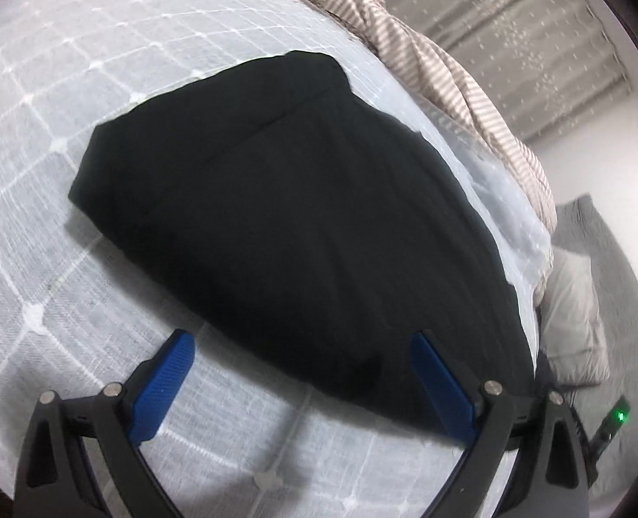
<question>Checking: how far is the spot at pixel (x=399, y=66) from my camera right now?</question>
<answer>In this image, the depth of the spot at pixel (x=399, y=66) is roughly 64.6 cm.</answer>
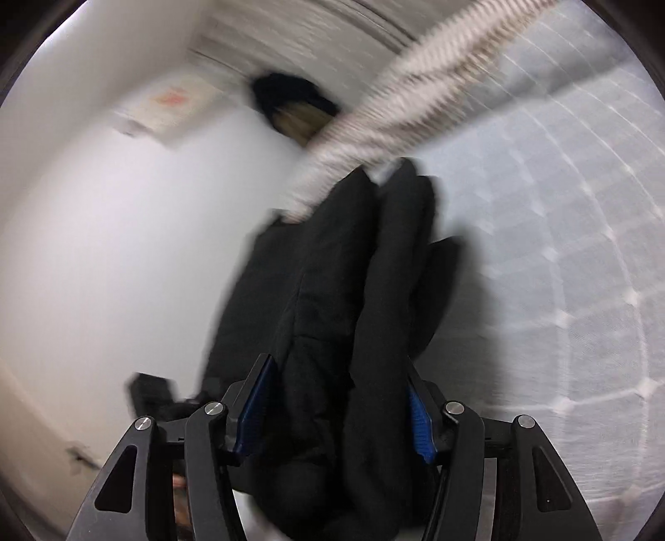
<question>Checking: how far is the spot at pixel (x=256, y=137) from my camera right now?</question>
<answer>In this image, the depth of the spot at pixel (x=256, y=137) is roughly 166.2 cm.</answer>
